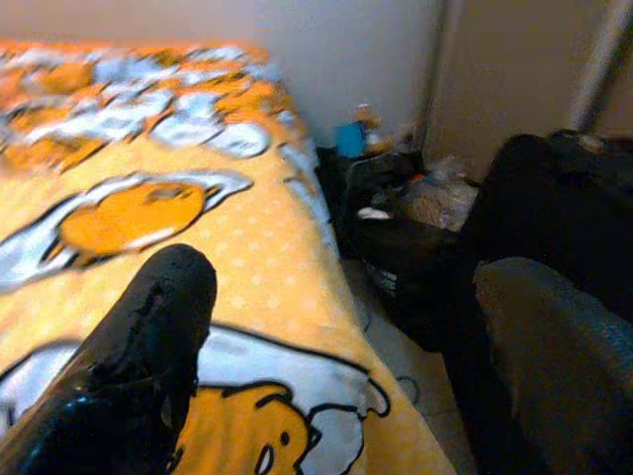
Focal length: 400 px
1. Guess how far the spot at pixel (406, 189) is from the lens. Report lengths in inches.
45.1 inches.
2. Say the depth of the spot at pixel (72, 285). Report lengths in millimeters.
339 millimeters.
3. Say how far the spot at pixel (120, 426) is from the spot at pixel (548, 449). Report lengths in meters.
0.075 meters.
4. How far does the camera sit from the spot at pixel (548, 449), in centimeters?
7.5 centimeters.
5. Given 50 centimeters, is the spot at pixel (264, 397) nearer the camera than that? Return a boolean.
True
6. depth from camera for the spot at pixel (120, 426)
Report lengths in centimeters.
6.0 centimeters.
